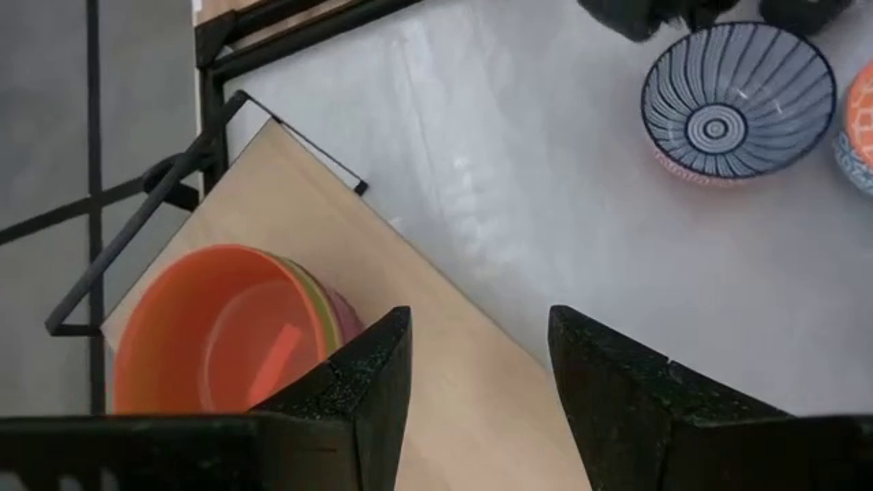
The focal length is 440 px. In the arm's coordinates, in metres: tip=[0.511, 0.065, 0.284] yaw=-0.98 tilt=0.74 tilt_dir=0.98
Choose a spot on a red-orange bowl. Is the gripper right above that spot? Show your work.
Red-orange bowl: at (218, 341)
Going straight down, the gripper lands at: (568, 374)
Error right in the image ≈ -0.181 m
Error up in the image ≈ 0.014 m
Image right, in the arm's axes = (cos(yaw), sin(yaw)) = (cos(-0.98), sin(-0.98)) = (0.557, -0.830)
Image up, in the arm's axes = (-sin(yaw), cos(yaw)) = (0.830, 0.557)
Move = error right · image right + error up · image up = -0.181 · (0.557, -0.830) + 0.014 · (0.830, 0.557) = (-0.089, 0.158) m
Target = tip + move = (0.511, 0.065) + (-0.089, 0.158) = (0.422, 0.223) m
Length of the move = √((-0.089)² + 0.158²) = 0.181 m
Lined up (within 0.02 m)? 0.181 ≥ 0.02, so no
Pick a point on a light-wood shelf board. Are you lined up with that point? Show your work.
Light-wood shelf board: at (423, 295)
Going straight down, the gripper lands at: (568, 374)
Error right in the image ≈ -0.065 m
Error up in the image ≈ 0.038 m
Image right, in the arm's axes = (cos(yaw), sin(yaw)) = (cos(-0.98), sin(-0.98)) = (0.557, -0.830)
Image up, in the arm's axes = (-sin(yaw), cos(yaw)) = (0.830, 0.557)
Move = error right · image right + error up · image up = -0.065 · (0.557, -0.830) + 0.038 · (0.830, 0.557) = (-0.005, 0.075) m
Target = tip + move = (0.511, 0.065) + (-0.005, 0.075) = (0.506, 0.140) m
Length of the move = √((-0.005)² + 0.075²) = 0.075 m
Lined up (within 0.02 m)? 0.075 ≥ 0.02, so no
